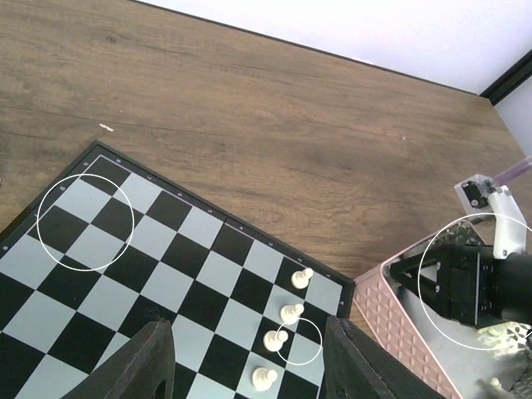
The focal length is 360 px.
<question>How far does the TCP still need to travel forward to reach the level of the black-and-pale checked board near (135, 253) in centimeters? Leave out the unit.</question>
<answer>17.6</answer>
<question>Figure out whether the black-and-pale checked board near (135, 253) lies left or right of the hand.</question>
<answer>left</answer>
